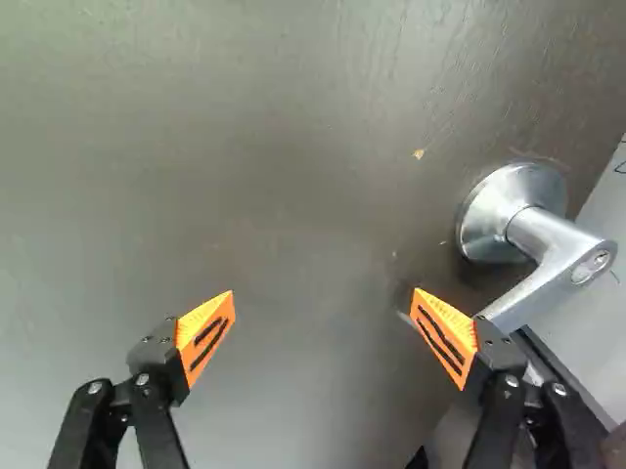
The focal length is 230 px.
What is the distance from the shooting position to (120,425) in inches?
4.07

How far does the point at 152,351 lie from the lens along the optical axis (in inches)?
4.33

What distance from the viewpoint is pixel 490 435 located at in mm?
83

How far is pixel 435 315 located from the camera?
0.150 metres

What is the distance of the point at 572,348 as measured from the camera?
0.453 m

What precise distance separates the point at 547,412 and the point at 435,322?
6.3 cm

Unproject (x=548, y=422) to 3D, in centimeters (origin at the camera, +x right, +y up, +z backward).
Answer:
(9.5, -7.5, -9.3)

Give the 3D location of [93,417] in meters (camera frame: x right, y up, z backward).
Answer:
(-0.089, -0.068, -0.088)

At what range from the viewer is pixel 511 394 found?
0.320 feet

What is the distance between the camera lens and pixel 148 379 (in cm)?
10.1

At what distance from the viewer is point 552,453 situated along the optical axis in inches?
3.26

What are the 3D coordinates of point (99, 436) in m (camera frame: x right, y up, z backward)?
(-0.089, -0.077, -0.089)

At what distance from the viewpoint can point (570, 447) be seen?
7.6 cm
